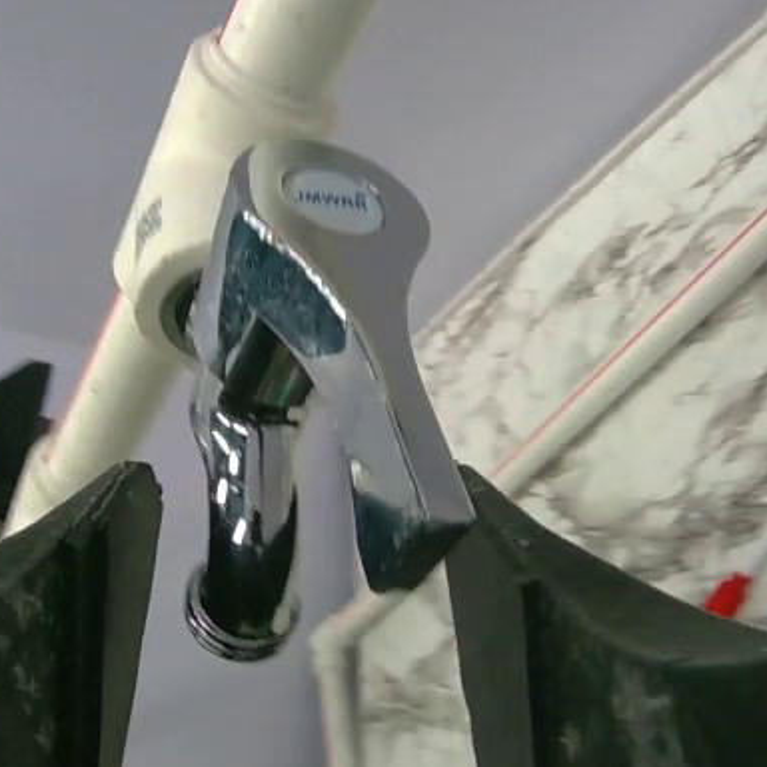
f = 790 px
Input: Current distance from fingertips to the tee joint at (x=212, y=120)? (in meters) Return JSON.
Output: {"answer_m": 0.07}
